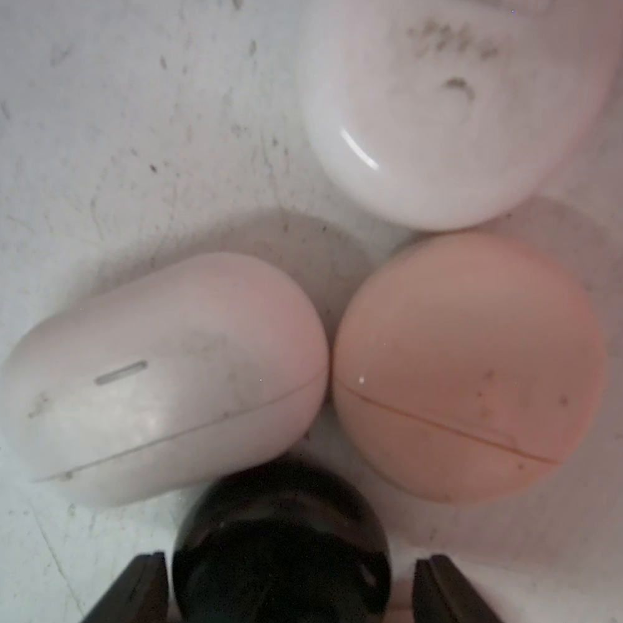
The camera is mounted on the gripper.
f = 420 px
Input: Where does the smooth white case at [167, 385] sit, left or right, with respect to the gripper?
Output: Left, I think.
